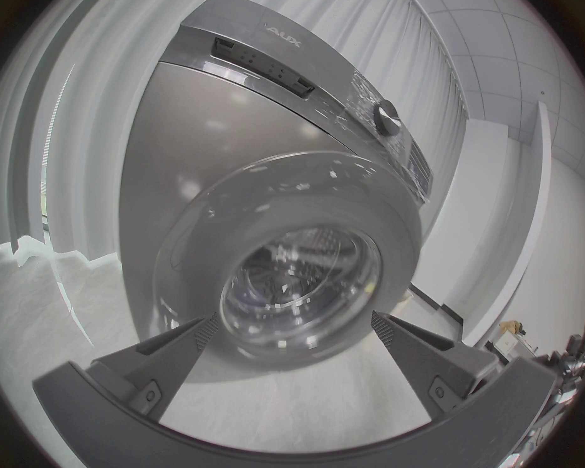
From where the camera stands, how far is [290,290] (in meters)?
0.455

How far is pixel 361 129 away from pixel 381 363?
1067 mm

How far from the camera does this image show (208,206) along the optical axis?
145mm

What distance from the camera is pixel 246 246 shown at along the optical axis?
0.599 ft

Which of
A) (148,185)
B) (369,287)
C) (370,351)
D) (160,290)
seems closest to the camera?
(148,185)

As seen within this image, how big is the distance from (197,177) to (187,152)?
0.028 meters

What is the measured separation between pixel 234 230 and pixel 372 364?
0.991m

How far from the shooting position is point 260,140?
0.162m

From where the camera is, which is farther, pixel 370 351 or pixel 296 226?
pixel 370 351

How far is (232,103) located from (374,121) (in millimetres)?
195

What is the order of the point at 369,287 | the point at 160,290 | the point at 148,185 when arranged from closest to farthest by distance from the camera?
the point at 148,185 → the point at 160,290 → the point at 369,287

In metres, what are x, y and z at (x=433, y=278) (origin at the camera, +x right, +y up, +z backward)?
(1.949, -0.625, -1.793)

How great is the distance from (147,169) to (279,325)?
1.316 ft

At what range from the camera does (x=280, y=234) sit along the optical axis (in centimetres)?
19.2

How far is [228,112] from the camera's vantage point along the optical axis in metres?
0.135

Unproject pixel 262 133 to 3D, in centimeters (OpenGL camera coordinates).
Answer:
(-3.2, 10.9, -15.9)

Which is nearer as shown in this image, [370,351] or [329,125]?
[329,125]

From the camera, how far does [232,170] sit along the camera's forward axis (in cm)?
16.6

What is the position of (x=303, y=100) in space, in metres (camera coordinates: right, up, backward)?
(0.013, 0.153, -0.154)

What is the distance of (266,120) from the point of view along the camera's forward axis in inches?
6.03

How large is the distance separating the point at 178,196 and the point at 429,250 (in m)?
2.639

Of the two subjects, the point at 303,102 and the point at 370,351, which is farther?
the point at 370,351

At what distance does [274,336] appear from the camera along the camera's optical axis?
340 mm
